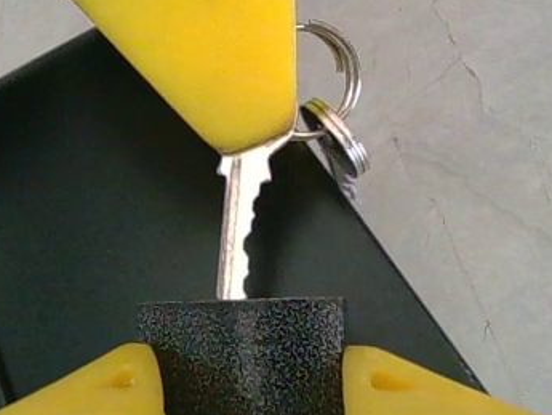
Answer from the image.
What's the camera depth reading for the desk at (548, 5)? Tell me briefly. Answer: The camera is 0.325 meters from the desk at (548, 5).
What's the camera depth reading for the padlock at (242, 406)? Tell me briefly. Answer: The camera is 0.087 meters from the padlock at (242, 406).
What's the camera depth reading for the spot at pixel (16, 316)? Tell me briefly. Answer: The camera is 0.119 meters from the spot at pixel (16, 316).
